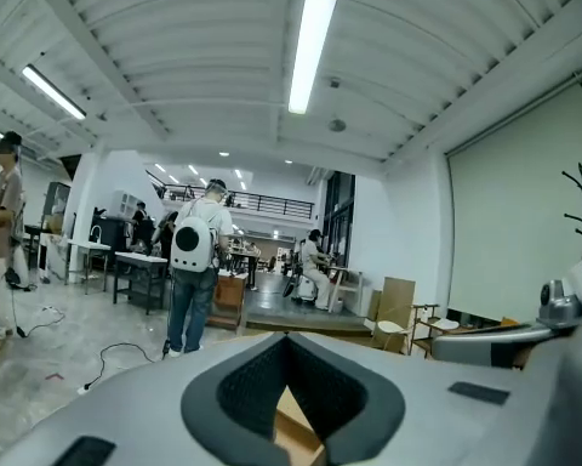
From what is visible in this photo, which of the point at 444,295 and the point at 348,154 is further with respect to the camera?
the point at 348,154

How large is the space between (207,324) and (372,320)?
8.027ft

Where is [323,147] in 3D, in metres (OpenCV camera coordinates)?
(0.537, -1.430, 2.911)

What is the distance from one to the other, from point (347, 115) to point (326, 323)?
113.04 inches

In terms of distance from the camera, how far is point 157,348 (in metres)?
1.35

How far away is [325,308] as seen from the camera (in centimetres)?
300.8

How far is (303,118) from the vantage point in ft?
7.48

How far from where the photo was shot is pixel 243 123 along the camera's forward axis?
247.6 cm

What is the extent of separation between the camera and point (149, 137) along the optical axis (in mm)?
2517

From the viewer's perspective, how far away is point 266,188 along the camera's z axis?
18.099 feet

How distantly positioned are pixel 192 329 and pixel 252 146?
263.2 centimetres

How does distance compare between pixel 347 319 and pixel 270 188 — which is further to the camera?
pixel 270 188

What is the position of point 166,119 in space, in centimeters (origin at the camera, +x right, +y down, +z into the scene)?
(-193.5, -181.7, 231.4)

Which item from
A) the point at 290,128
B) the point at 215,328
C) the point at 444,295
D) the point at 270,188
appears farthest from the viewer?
the point at 270,188

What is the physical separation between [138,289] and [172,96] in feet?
9.46

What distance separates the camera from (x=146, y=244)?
3.27 metres

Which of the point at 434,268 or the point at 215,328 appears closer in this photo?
the point at 434,268

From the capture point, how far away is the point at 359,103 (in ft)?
6.16

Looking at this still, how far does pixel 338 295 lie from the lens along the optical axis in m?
3.02

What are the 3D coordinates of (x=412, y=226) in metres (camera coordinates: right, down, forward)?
(1.641, -0.104, 2.231)

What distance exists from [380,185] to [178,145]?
3.62 m

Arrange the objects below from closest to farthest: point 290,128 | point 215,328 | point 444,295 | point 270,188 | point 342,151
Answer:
point 444,295, point 215,328, point 290,128, point 342,151, point 270,188

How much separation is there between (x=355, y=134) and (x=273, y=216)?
3.46m
